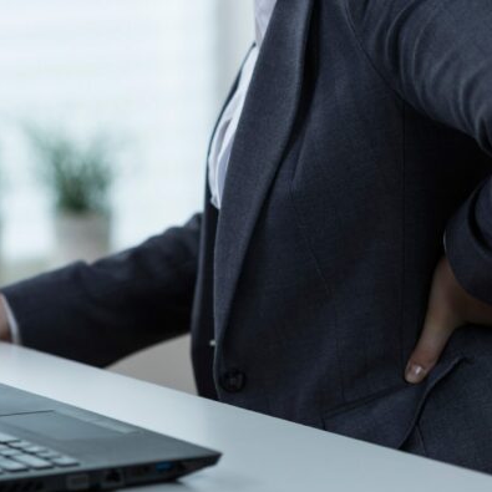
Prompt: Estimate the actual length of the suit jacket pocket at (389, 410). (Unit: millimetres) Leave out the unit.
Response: 135

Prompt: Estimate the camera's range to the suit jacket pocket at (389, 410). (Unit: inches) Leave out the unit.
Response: 64.4

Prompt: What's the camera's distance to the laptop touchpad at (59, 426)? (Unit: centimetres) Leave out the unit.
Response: 140.2

